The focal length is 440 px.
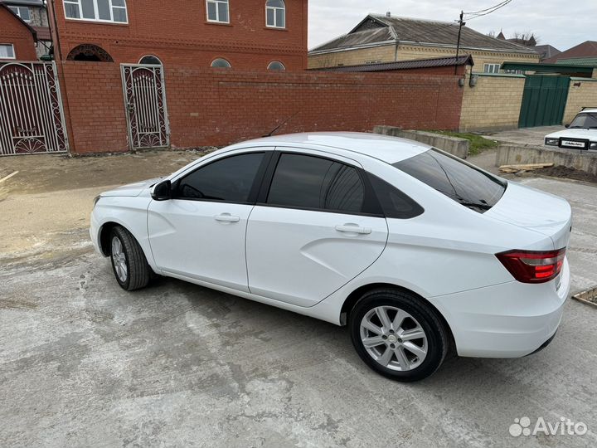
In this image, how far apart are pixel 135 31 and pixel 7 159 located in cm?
1228

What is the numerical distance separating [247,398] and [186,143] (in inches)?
446

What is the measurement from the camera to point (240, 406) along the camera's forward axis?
2.73m

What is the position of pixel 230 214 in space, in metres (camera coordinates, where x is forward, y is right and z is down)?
(3.41, -0.53, -0.07)

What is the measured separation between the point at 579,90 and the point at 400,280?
27428mm

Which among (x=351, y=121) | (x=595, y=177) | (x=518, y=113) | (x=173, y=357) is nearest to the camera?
(x=173, y=357)

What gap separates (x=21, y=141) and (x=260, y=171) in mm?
10638

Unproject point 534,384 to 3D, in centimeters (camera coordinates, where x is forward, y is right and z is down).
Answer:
(294, 158, 108)

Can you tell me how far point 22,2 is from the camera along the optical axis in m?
36.5

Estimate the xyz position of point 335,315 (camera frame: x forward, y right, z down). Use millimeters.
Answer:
(3094, 261, 648)

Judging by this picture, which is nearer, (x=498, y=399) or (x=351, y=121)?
(x=498, y=399)

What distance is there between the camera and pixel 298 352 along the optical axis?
10.8ft

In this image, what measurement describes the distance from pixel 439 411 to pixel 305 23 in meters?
25.2

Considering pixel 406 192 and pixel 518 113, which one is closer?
pixel 406 192

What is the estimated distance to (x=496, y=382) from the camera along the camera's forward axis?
2.96 m

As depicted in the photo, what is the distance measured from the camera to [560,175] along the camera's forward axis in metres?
9.92

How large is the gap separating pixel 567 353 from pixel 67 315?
13.5ft

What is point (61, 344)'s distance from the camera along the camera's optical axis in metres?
3.42

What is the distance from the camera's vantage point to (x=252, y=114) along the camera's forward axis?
46.3 feet

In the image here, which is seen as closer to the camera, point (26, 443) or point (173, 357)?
point (26, 443)

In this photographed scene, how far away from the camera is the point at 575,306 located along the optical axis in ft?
13.1

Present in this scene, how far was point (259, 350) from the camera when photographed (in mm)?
3322

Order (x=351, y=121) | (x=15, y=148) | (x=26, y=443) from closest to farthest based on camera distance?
(x=26, y=443) → (x=15, y=148) → (x=351, y=121)
